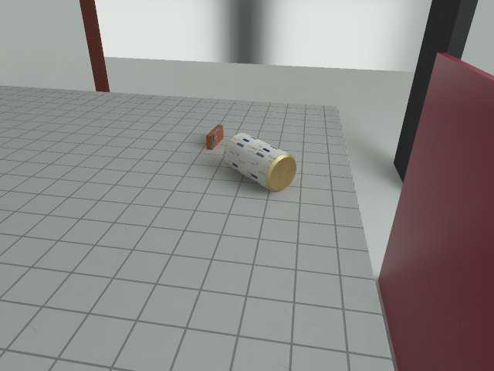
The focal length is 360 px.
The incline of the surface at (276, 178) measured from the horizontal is 90 degrees.
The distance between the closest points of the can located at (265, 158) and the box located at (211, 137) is 8.9 cm.
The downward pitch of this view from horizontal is 29 degrees.
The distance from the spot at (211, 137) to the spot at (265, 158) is 19.4 cm.
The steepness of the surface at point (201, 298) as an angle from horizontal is 0 degrees.
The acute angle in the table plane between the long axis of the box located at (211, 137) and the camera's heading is 15 degrees.
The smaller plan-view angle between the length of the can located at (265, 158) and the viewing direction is 39 degrees.
